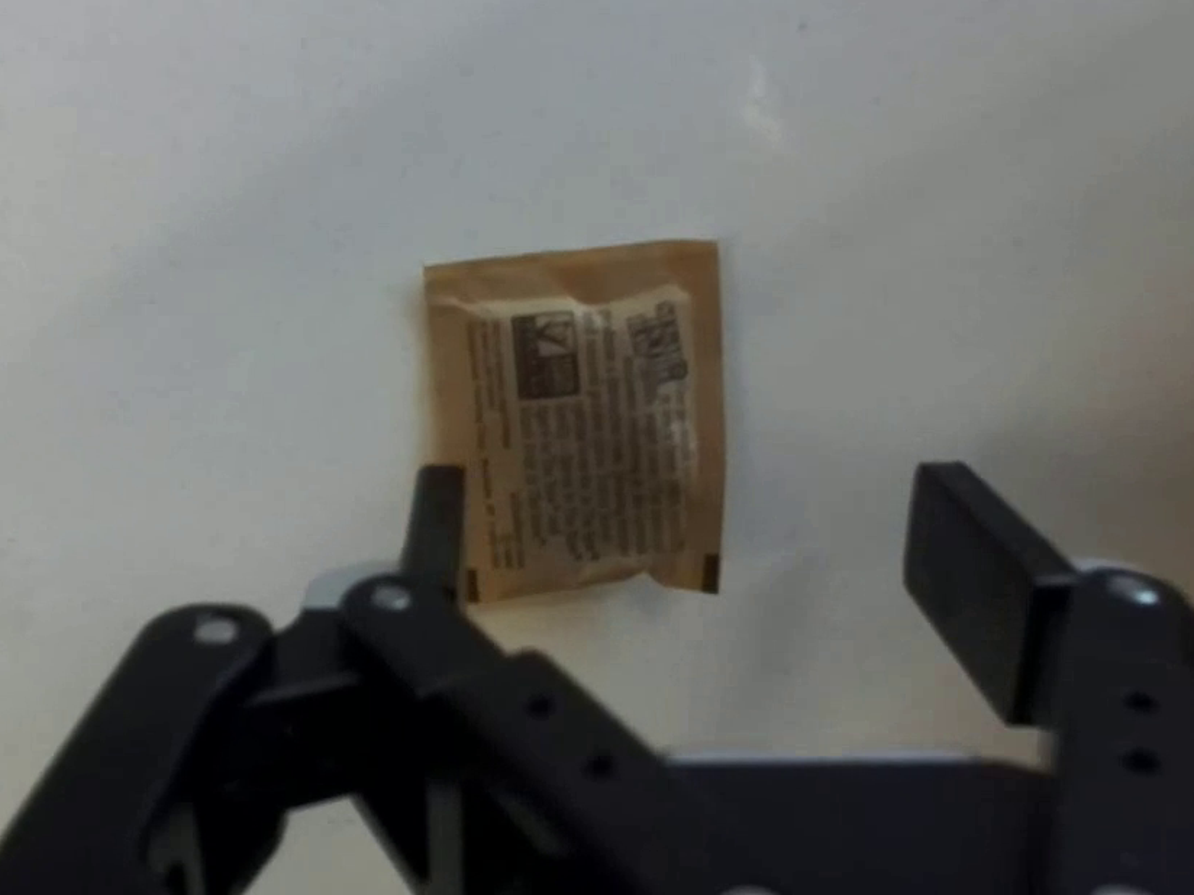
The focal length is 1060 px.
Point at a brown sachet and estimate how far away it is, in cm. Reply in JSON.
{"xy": [574, 332], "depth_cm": 18.4}
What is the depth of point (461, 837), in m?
0.102
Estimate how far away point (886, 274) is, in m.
0.187
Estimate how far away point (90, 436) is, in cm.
18.4
